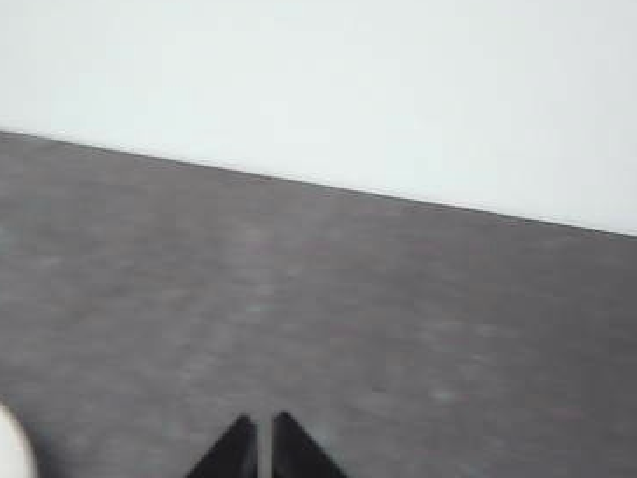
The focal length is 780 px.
Taking depth into account, pixel (164, 34) and pixel (498, 206) are 35.5 centimeters apart.
The real-world distance between pixel (171, 182) and pixel (515, 149) is approximately 32.5 centimeters.
Pixel (568, 382) is at a depth of 53.7 centimeters.
Along the camera's viewing axis, pixel (498, 206) is 74.6 centimeters out.
